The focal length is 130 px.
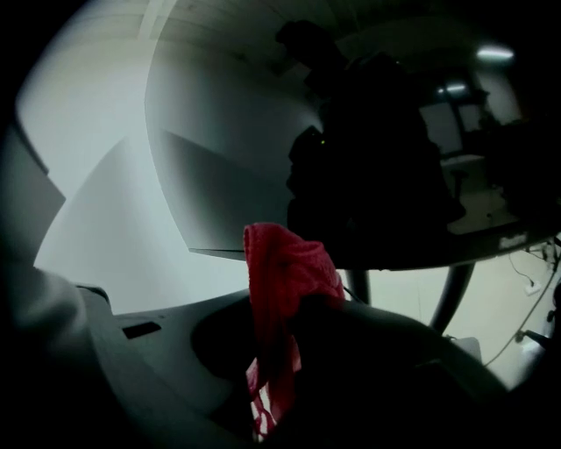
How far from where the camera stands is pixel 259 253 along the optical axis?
3.44 inches

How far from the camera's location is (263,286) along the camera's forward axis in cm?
8.6

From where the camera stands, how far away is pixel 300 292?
0.276 feet

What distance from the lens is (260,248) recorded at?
88 mm

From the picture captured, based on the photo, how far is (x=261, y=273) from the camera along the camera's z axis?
0.286ft

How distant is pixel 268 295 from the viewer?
87 millimetres
